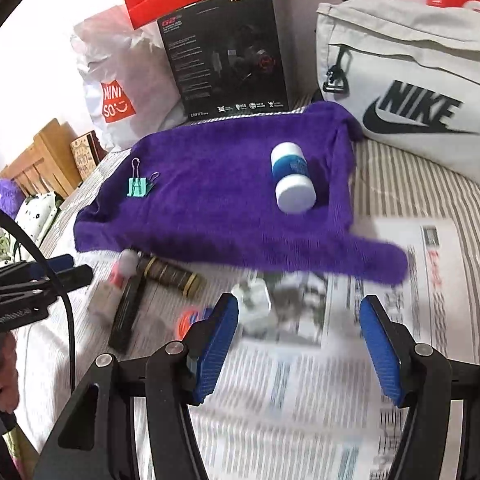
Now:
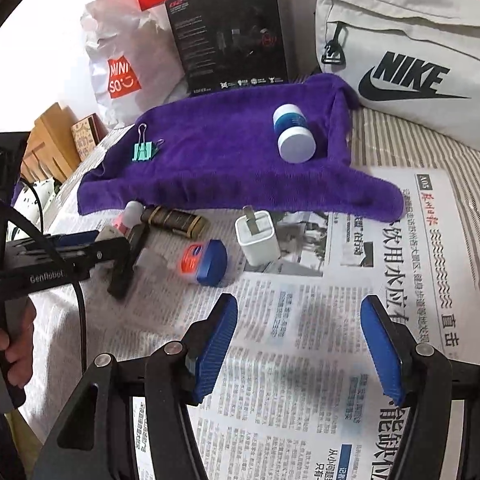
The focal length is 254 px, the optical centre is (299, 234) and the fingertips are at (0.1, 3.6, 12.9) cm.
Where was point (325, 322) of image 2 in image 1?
[321, 395]
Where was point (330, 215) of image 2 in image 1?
[330, 278]
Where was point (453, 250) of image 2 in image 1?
[456, 315]
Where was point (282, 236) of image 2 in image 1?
[280, 301]
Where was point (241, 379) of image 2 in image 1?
[241, 445]
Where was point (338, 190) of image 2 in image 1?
[338, 254]
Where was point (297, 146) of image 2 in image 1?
[296, 197]
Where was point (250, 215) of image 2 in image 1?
[246, 287]
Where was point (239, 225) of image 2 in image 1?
[235, 294]
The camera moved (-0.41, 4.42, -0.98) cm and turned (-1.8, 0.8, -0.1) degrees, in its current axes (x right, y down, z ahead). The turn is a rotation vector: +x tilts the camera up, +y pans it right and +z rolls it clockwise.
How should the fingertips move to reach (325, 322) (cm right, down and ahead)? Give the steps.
Same point in image 1: (321, 395)
Lens distortion: too large to triangulate
Estimated depth: about 15.4 cm
Right of the camera: about 1.6 cm
Down from the camera: about 5.6 cm
Offset = (right, down, depth) - fingertips = (1.6, 5.6, 15.4) - (0.1, 3.6, 12.9) = (1.5, 2.0, 2.5) cm
If I closed now, would that point be between the fingertips? no
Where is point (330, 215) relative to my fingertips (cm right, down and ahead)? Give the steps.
Same point in image 1: (330, 278)
Lens distortion: small
With the camera's turn undone = (330, 278) rotated by (1.8, -0.8, 0.1) degrees = (326, 270)
Disparity in y = 270 - 215 = 55 px
Pixels from centre = 270 - 234 = 36 px
Depth = (focal length * move down - pixels from centre * move ahead) / disparity = (254 * 4.42 - 36 * (-0.98)) / 55 = (1122.68 - (-35.28)) / 55 = 1157.96 / 55 = 21.1 cm
Right of the camera = (x - centre x) * depth / focal length = (330 - 299) * 21.1 / 254 = 2.6 cm
Down from the camera = (y - centre y) * depth / focal length = (215 - 234) * 21.1 / 254 = -1.6 cm
Offset = (right, down, depth) - fingertips = (2.6, -1.6, 21.1) - (0.1, 3.6, 12.9) = (2.5, -5.2, 8.2) cm
If I closed now, would that point be between the fingertips? no
